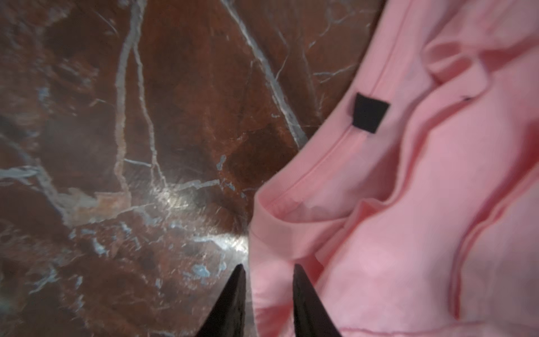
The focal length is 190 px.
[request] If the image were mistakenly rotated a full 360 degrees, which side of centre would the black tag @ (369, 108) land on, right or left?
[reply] Right
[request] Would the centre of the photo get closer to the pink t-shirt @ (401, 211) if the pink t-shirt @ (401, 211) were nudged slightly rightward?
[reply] No
